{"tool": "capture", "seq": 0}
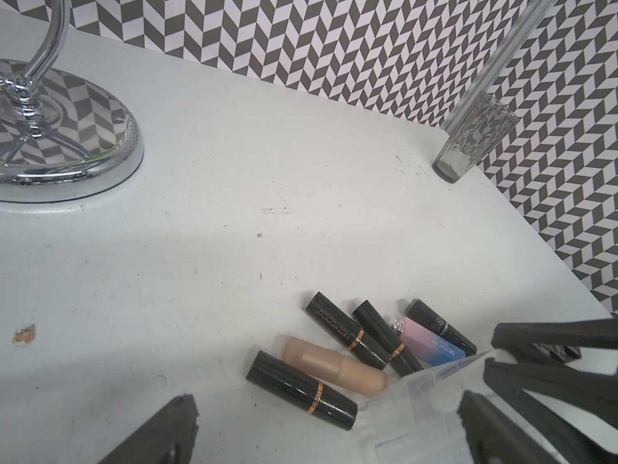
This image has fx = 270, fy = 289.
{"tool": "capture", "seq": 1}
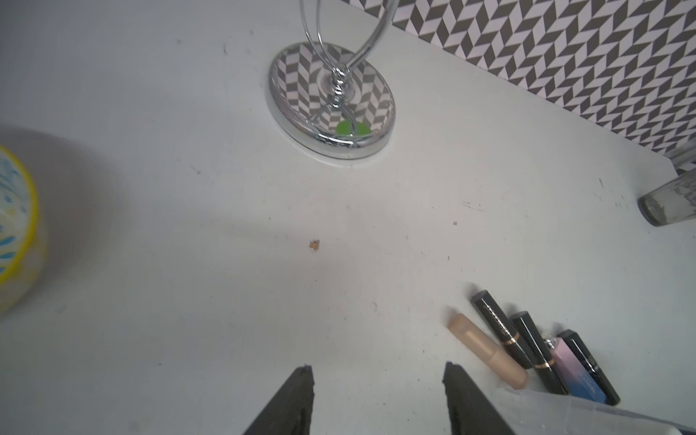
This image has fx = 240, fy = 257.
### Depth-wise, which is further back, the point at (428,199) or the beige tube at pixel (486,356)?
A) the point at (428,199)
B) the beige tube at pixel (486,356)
A) the point at (428,199)

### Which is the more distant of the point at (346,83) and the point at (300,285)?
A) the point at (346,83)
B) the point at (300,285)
A) the point at (346,83)

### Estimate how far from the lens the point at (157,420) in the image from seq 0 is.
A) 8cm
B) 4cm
A) 8cm

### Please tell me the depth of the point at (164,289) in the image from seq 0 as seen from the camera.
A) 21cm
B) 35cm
A) 21cm

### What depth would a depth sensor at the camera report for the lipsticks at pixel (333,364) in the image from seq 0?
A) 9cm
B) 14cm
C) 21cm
C) 21cm

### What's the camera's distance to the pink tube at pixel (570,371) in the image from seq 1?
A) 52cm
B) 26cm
B) 26cm

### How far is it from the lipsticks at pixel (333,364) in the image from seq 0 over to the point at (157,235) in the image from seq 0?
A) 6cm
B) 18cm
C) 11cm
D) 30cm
B) 18cm

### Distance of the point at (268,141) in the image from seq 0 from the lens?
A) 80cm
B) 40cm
B) 40cm

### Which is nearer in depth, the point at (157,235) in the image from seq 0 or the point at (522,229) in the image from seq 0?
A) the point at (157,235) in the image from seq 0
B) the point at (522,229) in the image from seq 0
A) the point at (157,235) in the image from seq 0

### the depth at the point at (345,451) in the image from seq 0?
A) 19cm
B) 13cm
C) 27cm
A) 19cm

